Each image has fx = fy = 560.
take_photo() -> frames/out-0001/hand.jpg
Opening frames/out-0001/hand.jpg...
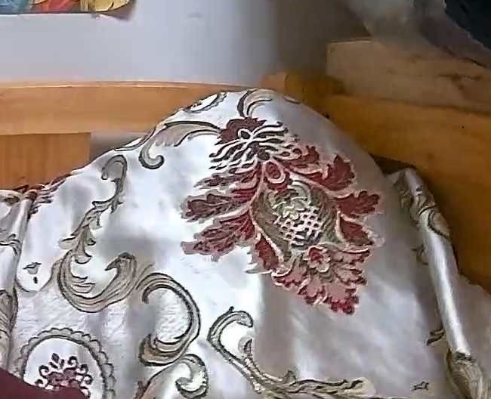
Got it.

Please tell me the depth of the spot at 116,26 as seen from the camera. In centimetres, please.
approximately 62.8 centimeters
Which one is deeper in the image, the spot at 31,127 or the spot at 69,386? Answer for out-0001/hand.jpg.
the spot at 31,127
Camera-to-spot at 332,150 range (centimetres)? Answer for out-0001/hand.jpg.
approximately 46.3 centimeters
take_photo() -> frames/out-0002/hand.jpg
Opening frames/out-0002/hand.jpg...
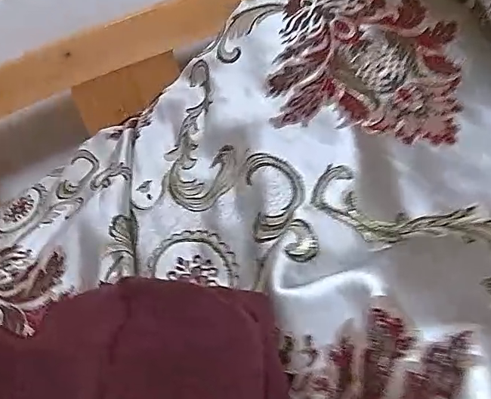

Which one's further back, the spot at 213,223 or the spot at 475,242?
the spot at 213,223
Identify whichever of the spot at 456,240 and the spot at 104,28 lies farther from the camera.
the spot at 104,28
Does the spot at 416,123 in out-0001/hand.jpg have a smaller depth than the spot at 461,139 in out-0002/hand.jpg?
no
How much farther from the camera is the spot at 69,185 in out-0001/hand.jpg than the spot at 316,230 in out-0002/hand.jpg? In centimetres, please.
19.6 centimeters
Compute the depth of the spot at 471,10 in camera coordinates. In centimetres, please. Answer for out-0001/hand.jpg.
approximately 30.8 centimeters
